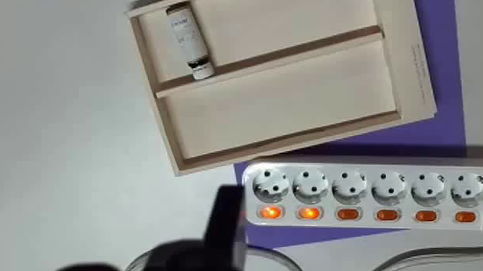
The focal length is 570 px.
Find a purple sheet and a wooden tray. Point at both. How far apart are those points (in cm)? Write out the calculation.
Purple sheet: pixel (445, 49), depth: about 60.4 cm
Wooden tray: pixel (400, 29), depth: about 58.7 cm
Offset in the image plane: about 5.4 cm
Depth offset = 60.4 - 58.7 = 1.7 cm
Total distance = sqrt(offset in the image plane^2 + depth offset^2) = sqrt(5.4^2 + 1.7^2) = 5.7 cm
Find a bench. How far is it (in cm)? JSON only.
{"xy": [26, 119], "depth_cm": 62.3}
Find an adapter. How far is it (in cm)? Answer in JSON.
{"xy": [389, 198], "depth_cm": 61.9}
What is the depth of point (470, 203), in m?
0.616
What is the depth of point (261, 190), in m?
0.623
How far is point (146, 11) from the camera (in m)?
0.583
